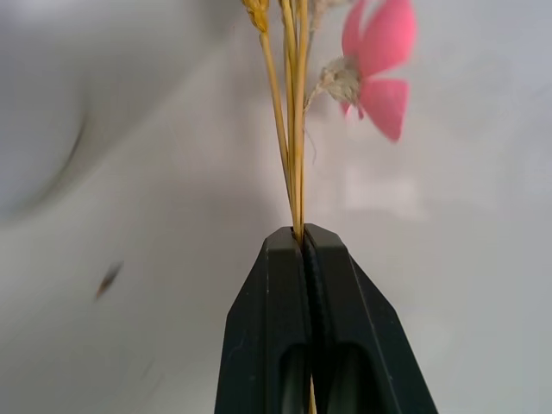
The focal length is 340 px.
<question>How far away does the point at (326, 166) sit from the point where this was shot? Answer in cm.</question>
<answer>12.6 centimetres.</answer>
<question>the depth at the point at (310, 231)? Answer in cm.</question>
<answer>8.6 centimetres.</answer>
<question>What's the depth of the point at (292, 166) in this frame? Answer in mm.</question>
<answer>94 millimetres.</answer>
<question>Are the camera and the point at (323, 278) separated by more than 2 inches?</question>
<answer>Yep.</answer>
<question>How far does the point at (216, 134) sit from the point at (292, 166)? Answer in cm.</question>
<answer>5.0 centimetres.</answer>
